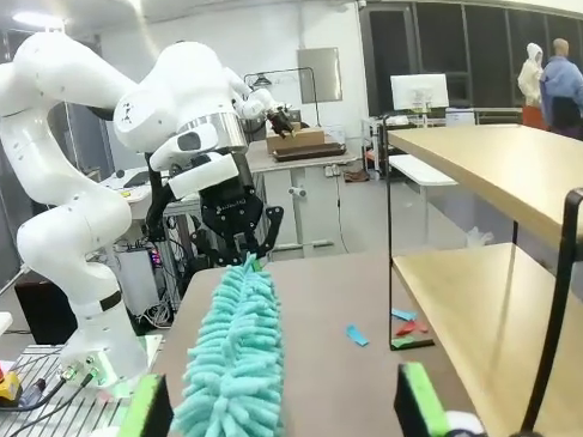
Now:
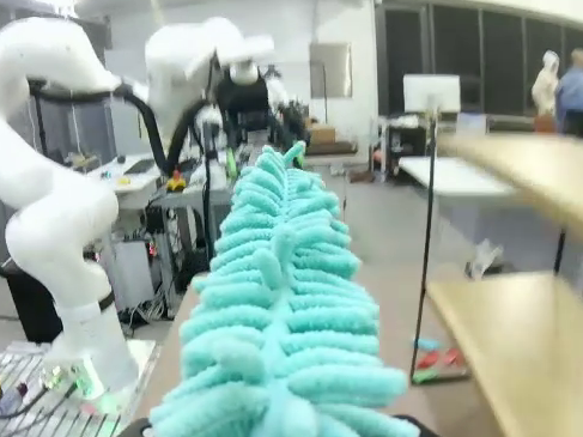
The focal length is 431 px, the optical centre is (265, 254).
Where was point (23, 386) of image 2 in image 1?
[42, 381]
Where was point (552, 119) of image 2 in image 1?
[539, 107]
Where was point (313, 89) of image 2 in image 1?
[303, 94]
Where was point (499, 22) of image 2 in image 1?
[482, 16]
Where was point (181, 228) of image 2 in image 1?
[181, 235]
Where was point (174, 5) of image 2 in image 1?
[160, 20]
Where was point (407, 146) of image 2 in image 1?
hidden
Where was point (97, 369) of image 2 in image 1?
[110, 359]
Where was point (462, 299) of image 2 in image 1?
[425, 270]
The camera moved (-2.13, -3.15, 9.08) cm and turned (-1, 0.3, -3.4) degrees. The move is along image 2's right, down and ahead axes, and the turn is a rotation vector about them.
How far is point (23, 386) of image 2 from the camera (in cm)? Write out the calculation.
Match in image 1: (42, 381)
Lens distortion: too large to triangulate
Depth by eye ≈ 79.6 cm
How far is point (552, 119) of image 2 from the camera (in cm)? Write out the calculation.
Match in image 1: (539, 107)
Lens distortion: too large to triangulate
Depth by eye ≈ 413.1 cm
